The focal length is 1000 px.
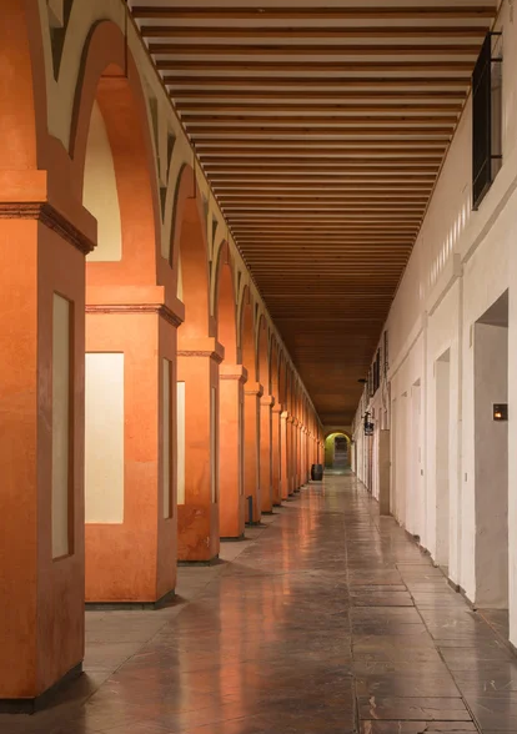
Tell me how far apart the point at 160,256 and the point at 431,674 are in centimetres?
466

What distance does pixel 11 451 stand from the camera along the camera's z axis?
5579mm

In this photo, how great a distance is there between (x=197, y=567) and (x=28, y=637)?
7138 mm

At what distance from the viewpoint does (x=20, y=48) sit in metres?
5.48

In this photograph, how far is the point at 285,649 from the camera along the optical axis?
24.5 ft

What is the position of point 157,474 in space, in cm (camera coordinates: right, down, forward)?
(-94, 101, 937)

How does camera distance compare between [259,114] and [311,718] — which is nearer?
[311,718]

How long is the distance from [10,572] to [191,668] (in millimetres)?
1805

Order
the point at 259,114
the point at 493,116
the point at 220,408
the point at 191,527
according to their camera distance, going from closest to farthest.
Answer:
the point at 493,116
the point at 259,114
the point at 191,527
the point at 220,408

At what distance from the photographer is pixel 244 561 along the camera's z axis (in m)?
13.5

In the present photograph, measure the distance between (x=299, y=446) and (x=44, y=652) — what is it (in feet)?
109

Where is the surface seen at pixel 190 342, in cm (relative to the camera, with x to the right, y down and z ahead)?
(-86, -31, 1264)

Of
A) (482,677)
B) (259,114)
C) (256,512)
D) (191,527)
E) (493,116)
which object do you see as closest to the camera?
(482,677)

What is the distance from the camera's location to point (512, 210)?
7.21 meters

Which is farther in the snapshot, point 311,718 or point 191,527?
point 191,527

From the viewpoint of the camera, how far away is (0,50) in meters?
5.48

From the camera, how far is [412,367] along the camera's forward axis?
643 inches

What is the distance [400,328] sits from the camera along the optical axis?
19.1 meters

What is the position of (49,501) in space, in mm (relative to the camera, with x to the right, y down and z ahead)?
(-1212, 778, 5803)

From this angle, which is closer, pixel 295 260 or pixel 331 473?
pixel 295 260

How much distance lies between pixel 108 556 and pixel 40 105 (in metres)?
4.78

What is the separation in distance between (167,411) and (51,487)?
4372 mm

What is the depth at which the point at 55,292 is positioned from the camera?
19.9 ft
